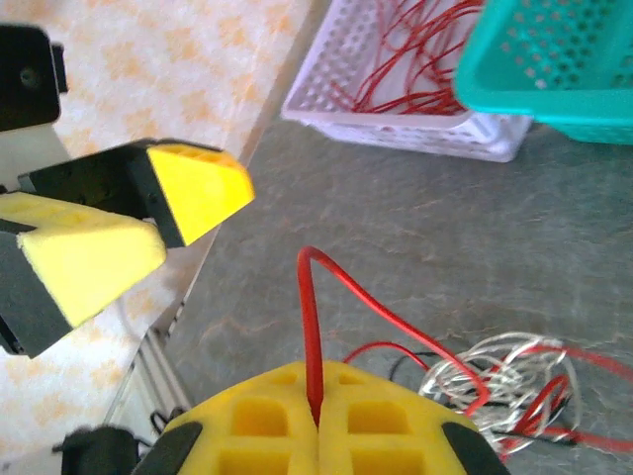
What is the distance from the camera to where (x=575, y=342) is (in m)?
0.239

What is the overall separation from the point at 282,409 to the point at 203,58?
68.1 centimetres

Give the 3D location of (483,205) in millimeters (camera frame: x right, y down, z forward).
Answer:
(133, -24, 315)

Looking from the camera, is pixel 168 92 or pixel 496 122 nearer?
pixel 496 122

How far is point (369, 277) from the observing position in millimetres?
375

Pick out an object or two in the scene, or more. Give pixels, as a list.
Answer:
- red strand (311, 317)

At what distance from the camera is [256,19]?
67.1 cm

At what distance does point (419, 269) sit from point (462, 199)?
2.77 inches

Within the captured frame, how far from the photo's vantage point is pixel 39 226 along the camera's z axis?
0.405 ft

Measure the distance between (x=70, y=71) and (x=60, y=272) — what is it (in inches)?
21.93

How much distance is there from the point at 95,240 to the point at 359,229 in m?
0.306

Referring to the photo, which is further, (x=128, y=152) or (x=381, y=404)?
(x=128, y=152)

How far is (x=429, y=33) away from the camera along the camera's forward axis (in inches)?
16.51

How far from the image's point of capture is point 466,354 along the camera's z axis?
0.278 m

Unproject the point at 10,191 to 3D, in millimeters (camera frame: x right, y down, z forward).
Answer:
(-137, -19, 170)

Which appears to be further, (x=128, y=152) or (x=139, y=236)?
(x=128, y=152)

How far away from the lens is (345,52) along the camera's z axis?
18.10 inches

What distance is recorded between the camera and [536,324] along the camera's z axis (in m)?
0.258
